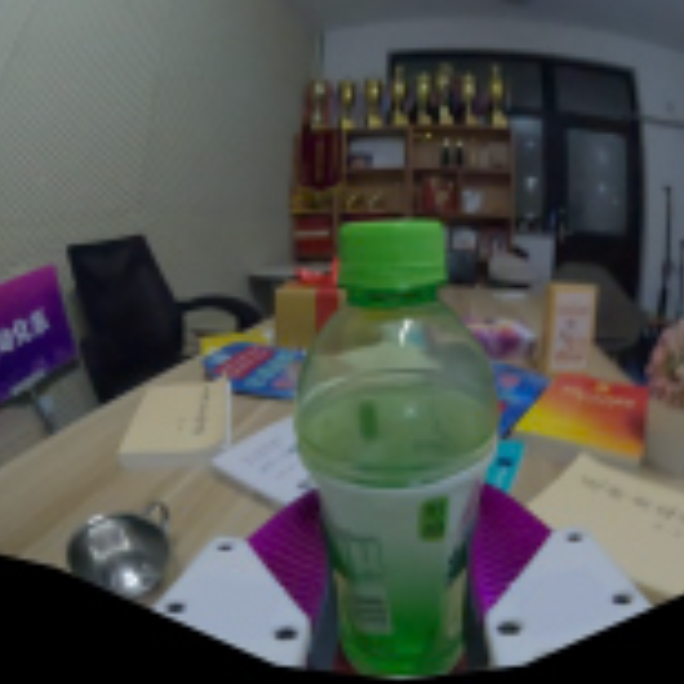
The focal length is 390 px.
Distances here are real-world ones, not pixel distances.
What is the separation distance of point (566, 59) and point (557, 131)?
0.772 metres

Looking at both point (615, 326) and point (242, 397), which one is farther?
point (615, 326)

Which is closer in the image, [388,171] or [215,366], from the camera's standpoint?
[215,366]

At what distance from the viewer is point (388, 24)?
8.794 feet

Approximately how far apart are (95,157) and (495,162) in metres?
2.754

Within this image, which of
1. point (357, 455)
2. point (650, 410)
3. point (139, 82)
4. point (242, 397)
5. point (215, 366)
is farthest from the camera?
point (139, 82)

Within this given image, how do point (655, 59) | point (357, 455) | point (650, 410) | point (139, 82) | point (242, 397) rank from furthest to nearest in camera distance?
point (655, 59) → point (139, 82) → point (242, 397) → point (650, 410) → point (357, 455)

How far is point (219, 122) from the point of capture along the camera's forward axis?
207.9cm

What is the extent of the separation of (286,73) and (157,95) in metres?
1.464

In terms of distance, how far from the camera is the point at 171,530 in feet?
0.914

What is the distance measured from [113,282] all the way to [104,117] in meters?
0.809

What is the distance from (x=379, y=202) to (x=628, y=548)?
3.016 m

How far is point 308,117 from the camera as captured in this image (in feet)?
9.728

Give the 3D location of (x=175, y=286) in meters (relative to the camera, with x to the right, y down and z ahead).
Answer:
(-0.954, -0.300, 2.041)

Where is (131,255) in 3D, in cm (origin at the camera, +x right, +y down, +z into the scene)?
(-90.7, -34.7, 143.4)

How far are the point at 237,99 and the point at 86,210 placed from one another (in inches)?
54.14

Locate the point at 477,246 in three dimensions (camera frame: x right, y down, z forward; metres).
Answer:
(1.039, -0.745, 2.825)

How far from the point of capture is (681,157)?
215.1cm

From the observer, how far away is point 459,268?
2123mm

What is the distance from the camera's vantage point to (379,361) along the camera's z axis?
0.089 metres

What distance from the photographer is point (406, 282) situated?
0.292ft

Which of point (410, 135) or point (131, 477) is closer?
point (131, 477)

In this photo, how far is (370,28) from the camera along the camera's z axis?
2.741 metres
